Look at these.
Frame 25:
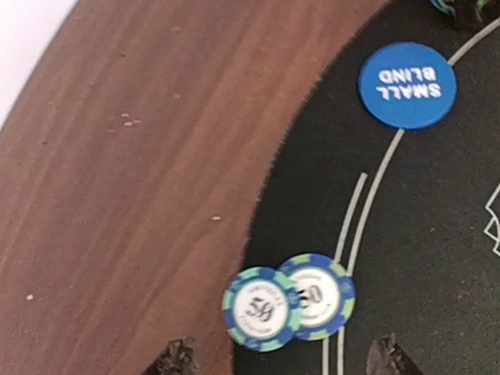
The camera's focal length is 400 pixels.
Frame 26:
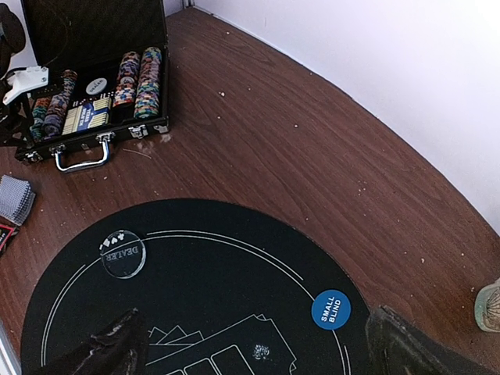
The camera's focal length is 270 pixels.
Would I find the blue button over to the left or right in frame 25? right
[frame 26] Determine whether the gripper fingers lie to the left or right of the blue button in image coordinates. left
